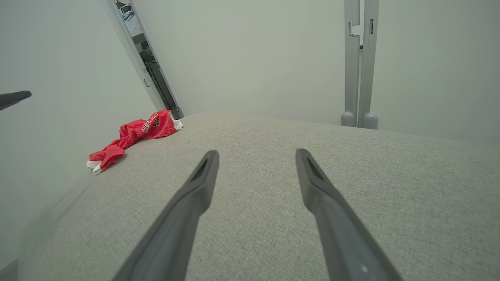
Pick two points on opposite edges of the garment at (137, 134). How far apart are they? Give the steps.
True span ~ 21.2 cm
Opposite edges: (87, 161), (171, 116)
Span in pixels = sqrt((171 - 87)**2 + (161 - 116)**2) = 95 px
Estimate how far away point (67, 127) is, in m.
0.717
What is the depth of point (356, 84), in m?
0.577
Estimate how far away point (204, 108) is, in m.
1.095
